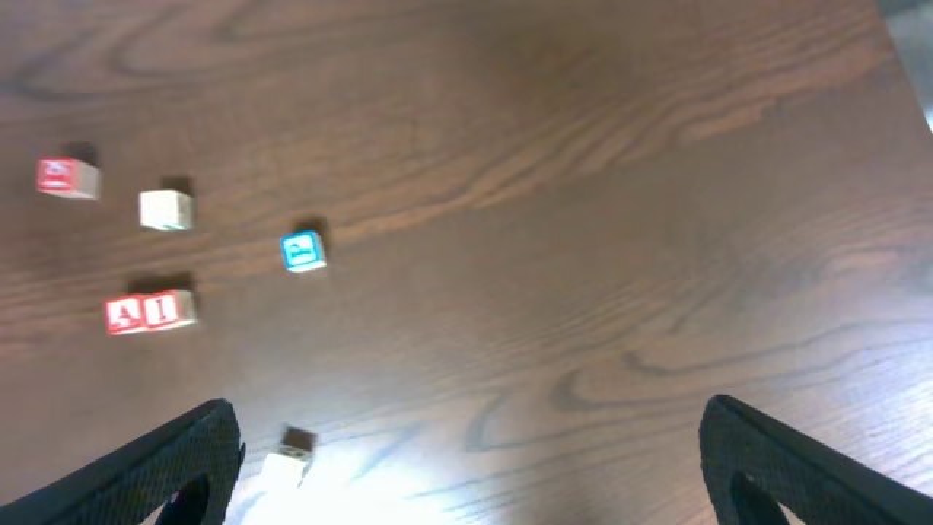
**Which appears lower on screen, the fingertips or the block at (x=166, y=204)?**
the fingertips

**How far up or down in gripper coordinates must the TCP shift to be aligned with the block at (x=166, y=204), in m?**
0.059 metres down

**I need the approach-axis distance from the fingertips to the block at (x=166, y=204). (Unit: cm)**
33.1 centimetres

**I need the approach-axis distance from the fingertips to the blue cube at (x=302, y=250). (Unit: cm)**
31.8 centimetres

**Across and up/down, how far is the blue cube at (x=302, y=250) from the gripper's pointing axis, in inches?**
5.7 inches left, 3.8 inches down

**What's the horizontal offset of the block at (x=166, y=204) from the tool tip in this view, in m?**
0.268 metres left

